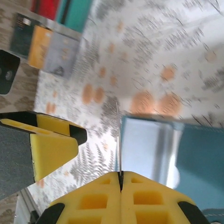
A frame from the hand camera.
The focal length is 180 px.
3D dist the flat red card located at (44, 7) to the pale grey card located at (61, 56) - 10.8 cm
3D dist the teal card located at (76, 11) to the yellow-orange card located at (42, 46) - 10.4 cm
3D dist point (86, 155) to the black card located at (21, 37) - 30.8 cm
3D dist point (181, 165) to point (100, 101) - 17.8 cm
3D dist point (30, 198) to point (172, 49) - 58.3 cm
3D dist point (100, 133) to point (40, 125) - 11.1 cm
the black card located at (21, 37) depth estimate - 41.9 cm
